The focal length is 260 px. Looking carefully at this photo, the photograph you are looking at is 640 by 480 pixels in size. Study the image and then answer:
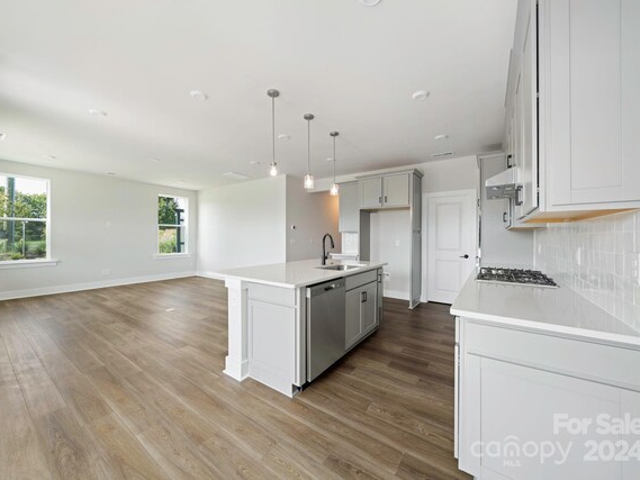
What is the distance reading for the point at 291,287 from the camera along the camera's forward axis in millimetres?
1956

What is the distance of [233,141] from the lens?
3878 millimetres

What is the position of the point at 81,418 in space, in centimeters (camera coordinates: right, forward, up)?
(-167, 173, -125)

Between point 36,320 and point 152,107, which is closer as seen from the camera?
point 152,107

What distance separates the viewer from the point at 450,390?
218 centimetres

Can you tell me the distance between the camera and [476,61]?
219 centimetres

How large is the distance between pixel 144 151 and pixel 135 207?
10.1ft

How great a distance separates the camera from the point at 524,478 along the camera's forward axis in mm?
1201

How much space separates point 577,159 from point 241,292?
7.34 ft

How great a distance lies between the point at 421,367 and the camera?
256 cm

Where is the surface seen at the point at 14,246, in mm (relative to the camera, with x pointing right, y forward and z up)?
(-6119, 4879, -138)

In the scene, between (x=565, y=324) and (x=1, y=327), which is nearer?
(x=565, y=324)

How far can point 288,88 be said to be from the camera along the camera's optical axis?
252cm

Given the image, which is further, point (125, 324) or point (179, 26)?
point (125, 324)

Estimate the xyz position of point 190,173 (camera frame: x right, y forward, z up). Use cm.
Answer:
(-303, 588, 154)

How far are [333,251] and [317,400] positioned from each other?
5.15 m

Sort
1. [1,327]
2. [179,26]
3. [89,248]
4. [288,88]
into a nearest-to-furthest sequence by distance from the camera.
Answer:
[179,26] → [288,88] → [1,327] → [89,248]

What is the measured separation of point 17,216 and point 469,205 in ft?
28.4

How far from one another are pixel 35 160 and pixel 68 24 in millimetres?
4795

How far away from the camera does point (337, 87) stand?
2.52 metres

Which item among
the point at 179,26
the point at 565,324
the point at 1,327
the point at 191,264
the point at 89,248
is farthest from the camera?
the point at 191,264

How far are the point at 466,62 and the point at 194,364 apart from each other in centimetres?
368

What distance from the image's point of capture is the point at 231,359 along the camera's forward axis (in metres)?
2.34
